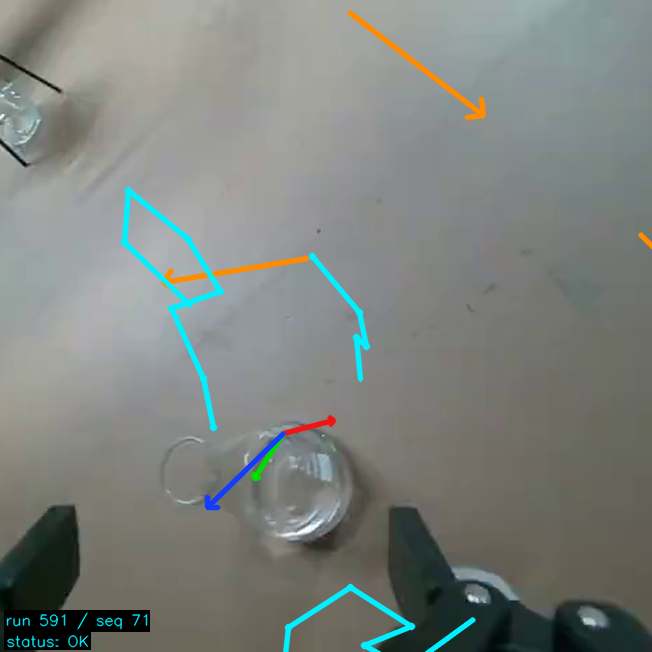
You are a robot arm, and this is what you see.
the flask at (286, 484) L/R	right
